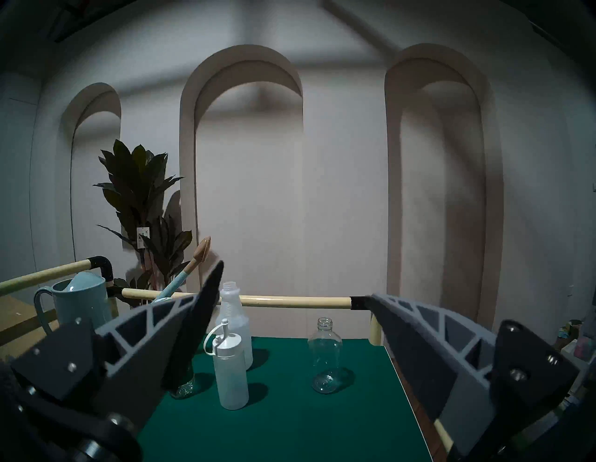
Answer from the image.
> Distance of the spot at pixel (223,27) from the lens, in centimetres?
130.1 cm
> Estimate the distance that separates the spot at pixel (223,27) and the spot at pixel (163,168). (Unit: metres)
1.040 m
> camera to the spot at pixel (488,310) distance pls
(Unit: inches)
54.0 in
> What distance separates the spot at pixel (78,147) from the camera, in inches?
64.6 in
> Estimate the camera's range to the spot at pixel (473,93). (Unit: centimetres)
139.1 cm
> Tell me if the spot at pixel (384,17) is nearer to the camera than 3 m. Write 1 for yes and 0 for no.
1
